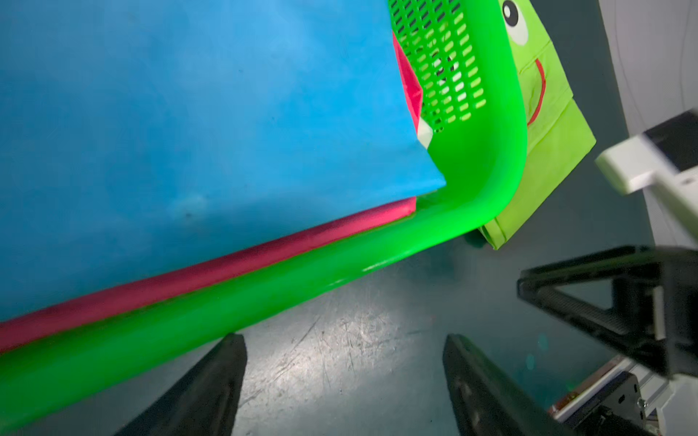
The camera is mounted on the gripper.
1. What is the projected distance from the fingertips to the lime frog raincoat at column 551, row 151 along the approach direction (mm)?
240 millimetres
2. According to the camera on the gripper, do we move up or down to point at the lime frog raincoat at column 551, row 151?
Up
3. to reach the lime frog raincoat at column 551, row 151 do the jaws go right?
Yes
